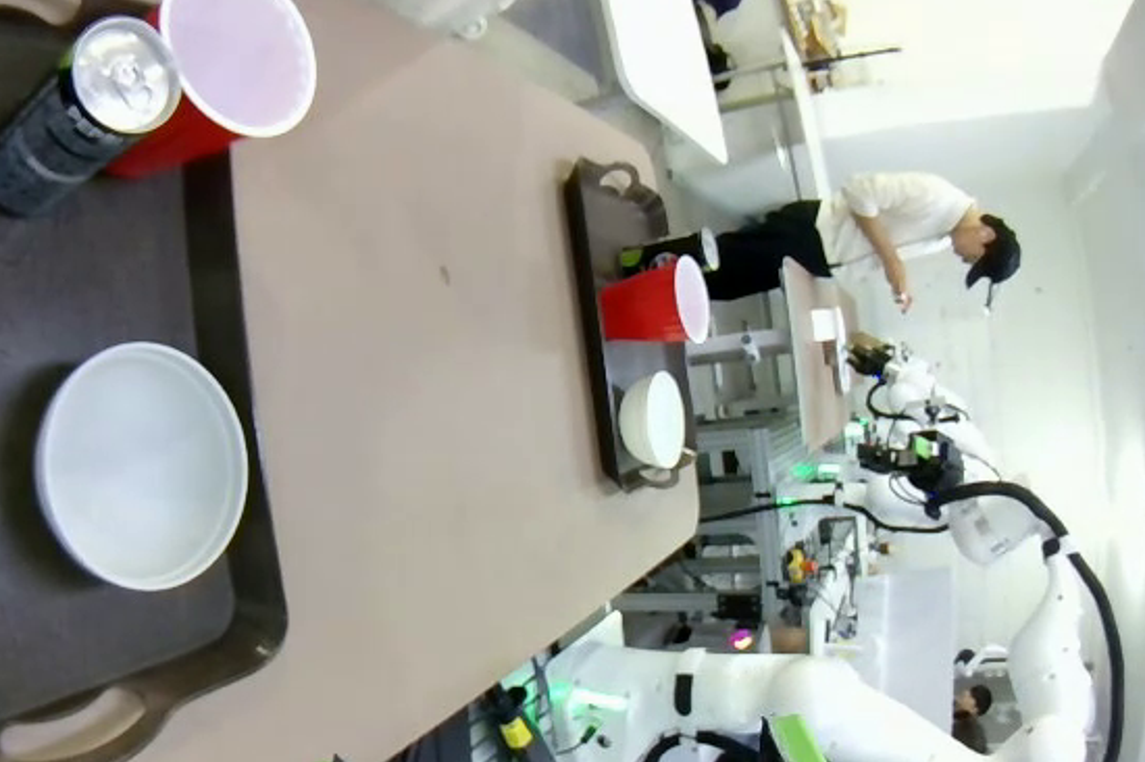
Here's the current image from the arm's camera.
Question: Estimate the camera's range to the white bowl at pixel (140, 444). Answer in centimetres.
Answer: Roughly 36.1 centimetres.

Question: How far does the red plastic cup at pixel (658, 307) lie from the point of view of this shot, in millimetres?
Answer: 802 millimetres or so.

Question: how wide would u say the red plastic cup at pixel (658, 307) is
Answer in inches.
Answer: I'd put it at 3.1 inches.

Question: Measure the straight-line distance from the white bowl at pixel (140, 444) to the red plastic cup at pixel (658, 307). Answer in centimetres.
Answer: Around 59.1 centimetres, point to point.

